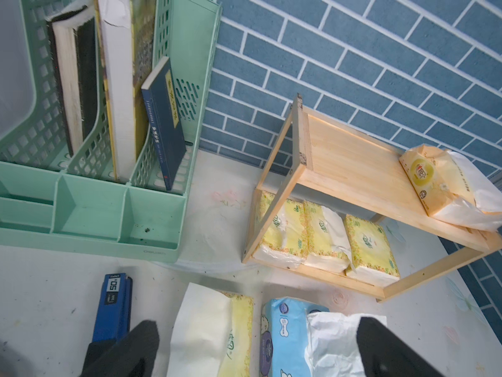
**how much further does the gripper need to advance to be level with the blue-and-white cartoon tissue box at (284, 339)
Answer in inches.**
The blue-and-white cartoon tissue box at (284, 339): 4.6 in.

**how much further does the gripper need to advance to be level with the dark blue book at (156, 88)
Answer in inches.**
The dark blue book at (156, 88): 11.6 in.

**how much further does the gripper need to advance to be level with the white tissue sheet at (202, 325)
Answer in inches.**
The white tissue sheet at (202, 325): 4.5 in.

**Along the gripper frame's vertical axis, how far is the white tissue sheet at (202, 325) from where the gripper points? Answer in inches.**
Move the gripper 6.6 in down.

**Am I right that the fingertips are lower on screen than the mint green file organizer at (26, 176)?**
Yes.

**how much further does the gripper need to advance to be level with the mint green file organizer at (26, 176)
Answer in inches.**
The mint green file organizer at (26, 176): 8.1 in.

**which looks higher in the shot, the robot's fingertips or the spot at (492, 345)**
The robot's fingertips are higher in the shot.

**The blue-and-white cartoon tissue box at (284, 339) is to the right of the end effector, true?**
Yes

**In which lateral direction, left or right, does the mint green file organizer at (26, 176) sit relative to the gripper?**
Looks like left.

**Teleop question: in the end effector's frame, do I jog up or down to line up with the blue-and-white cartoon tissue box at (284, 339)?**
Shift down.

